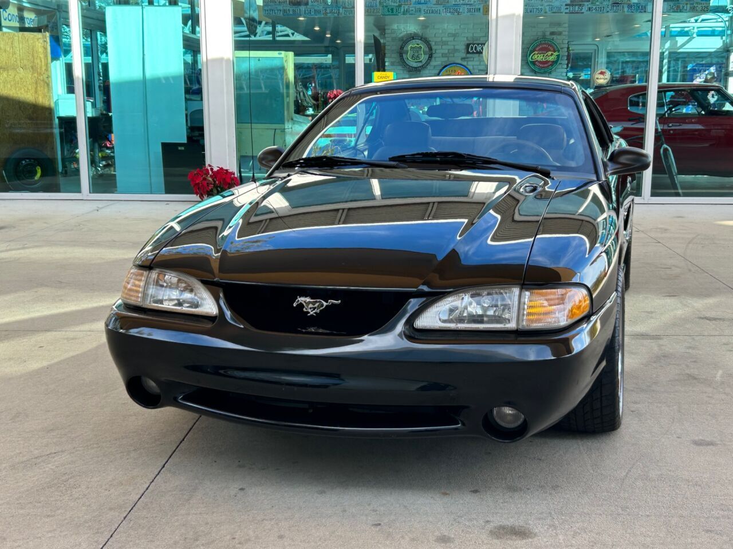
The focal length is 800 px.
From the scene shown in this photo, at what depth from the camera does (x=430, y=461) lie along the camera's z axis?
291cm

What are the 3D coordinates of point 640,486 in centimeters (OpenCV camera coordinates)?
(93, 72, 270)

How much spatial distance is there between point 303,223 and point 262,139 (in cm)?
813

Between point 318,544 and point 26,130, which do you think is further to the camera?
point 26,130

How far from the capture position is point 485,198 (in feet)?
9.78

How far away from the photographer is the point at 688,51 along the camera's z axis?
10023 mm

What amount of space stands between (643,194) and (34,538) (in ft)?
30.8

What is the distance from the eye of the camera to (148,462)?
115 inches

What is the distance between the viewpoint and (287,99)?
1061 cm

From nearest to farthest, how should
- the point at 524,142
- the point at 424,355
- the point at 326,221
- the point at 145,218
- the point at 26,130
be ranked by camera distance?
the point at 424,355 → the point at 326,221 → the point at 524,142 → the point at 145,218 → the point at 26,130

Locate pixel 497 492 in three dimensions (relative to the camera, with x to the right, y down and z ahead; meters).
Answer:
(0.44, 0.73, 2.68)

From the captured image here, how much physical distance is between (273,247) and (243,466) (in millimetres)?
823

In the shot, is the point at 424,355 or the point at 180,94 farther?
the point at 180,94

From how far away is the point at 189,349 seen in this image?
2551mm

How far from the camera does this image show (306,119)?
35.4 feet

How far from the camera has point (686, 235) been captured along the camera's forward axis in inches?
313

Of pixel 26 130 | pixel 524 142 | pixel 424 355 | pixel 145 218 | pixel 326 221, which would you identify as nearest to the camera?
pixel 424 355

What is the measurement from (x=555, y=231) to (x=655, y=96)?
8.31 meters

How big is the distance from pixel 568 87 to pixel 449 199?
4.61 feet

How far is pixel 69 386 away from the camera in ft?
12.2

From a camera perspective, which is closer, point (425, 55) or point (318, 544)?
point (318, 544)

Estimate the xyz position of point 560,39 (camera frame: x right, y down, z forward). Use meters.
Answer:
(2.48, -3.01, 10.21)

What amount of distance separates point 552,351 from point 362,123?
1975 millimetres
